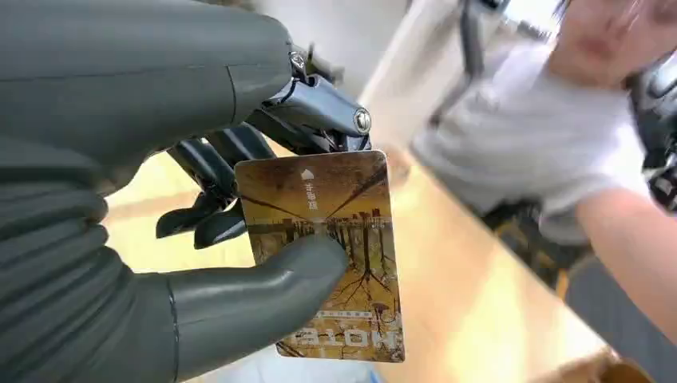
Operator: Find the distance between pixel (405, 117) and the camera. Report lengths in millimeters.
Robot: 466 mm
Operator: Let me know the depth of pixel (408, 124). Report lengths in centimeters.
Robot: 48.6 cm
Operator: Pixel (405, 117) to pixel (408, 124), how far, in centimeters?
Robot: 2.3 cm
